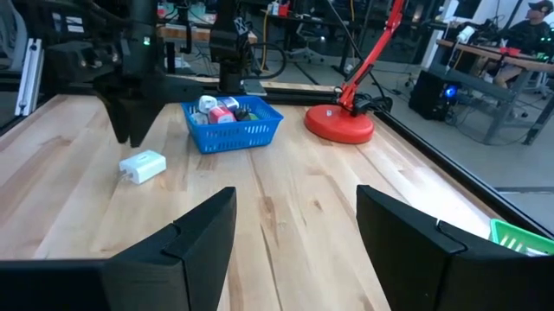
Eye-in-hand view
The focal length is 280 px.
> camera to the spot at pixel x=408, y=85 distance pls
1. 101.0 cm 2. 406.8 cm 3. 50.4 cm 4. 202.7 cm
2
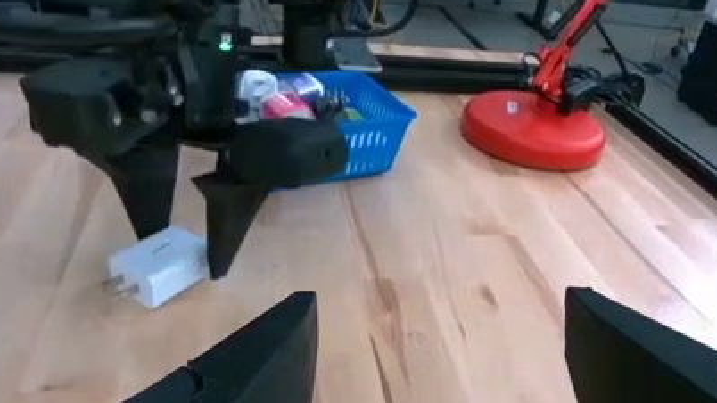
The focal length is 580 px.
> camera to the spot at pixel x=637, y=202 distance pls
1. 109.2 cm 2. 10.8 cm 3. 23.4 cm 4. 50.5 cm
4
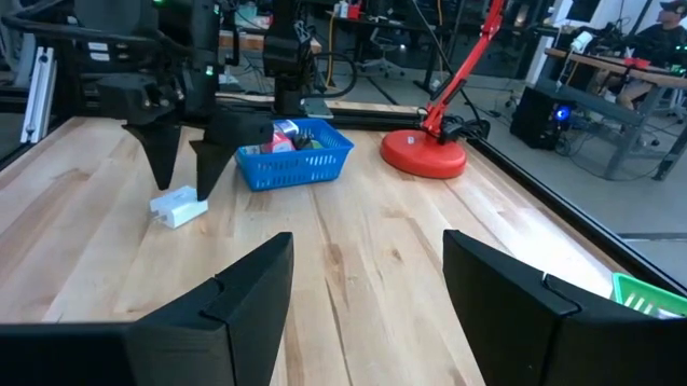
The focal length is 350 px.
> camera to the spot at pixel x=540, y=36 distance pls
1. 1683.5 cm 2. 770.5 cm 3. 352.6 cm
3
